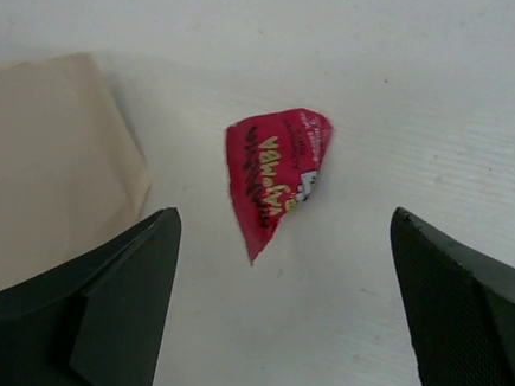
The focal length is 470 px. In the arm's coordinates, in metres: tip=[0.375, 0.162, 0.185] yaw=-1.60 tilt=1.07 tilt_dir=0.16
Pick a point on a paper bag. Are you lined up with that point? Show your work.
Paper bag: pixel (23, 172)
Going straight down, the gripper lands at: (375, 219)
Error right in the picture ~ -0.183 m
Error up in the picture ~ 0.026 m
Picture right, in the arm's axes = (cos(yaw), sin(yaw)) = (cos(-1.60), sin(-1.60)) = (-0.029, -1.000)
Picture up, in the arm's axes = (-sin(yaw), cos(yaw)) = (1.000, -0.029)
Move = error right * picture right + error up * picture up = -0.183 * (-0.029, -1.000) + 0.026 * (1.000, -0.029) = (0.031, 0.182) m
Goal = tip + move = (0.375, 0.162) + (0.031, 0.182) = (0.406, 0.344) m
Length of the move = sqrt(0.031**2 + 0.182**2) = 0.185 m
Lined up (within 0.02 m)? 0.185 >= 0.02, so no
